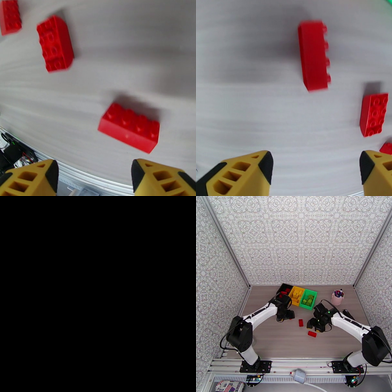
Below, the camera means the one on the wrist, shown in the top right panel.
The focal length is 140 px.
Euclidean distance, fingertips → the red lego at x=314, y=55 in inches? 3.3in
